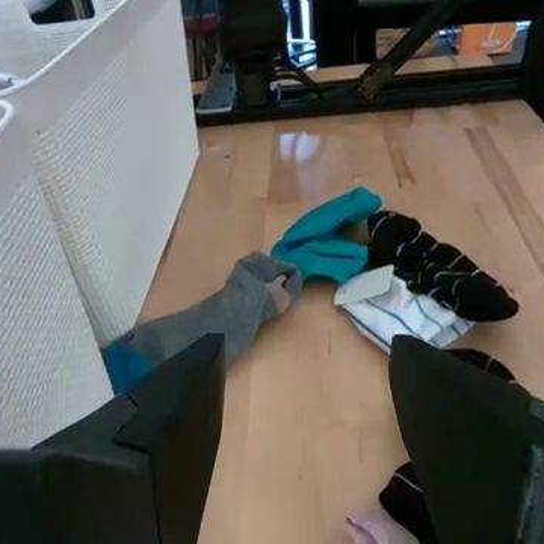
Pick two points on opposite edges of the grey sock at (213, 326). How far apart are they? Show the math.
Actual size ≈ 14.4 cm
Edges: (154, 365), (297, 272)
Size in pixels = √((297 - 154)² + (365 - 272)²) = 171 px
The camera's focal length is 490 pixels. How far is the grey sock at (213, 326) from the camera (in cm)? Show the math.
Depth = focal length × actual size / size in pixels = 490 × 14.4 / 171 = 41.3 cm
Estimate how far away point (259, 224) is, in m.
0.546
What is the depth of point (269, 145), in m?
0.695
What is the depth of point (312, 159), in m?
0.652
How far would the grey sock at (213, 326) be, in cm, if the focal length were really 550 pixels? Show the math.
Depth = focal length × actual size / size in pixels = 550 × 14.4 / 171 = 46.3 cm
